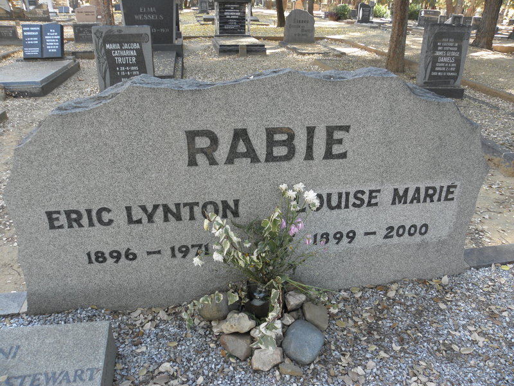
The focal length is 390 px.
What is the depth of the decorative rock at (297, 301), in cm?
163.6
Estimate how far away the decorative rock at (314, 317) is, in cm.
158.6
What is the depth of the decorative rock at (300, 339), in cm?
145.6
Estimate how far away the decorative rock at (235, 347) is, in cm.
144.7
